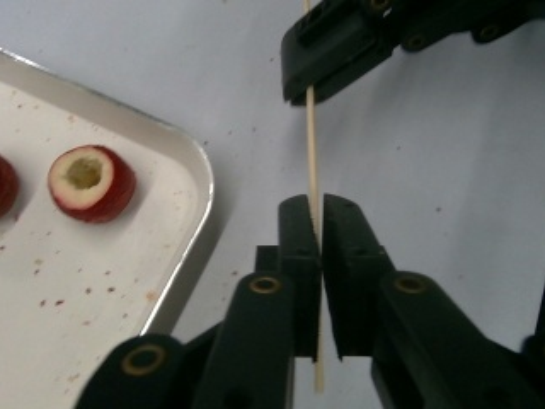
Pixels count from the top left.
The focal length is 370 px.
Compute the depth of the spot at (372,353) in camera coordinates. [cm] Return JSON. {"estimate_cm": 7.5}
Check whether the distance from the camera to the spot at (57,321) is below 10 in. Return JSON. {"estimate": true}
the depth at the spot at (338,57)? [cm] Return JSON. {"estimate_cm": 12.2}
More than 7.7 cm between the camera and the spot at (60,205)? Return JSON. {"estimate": true}
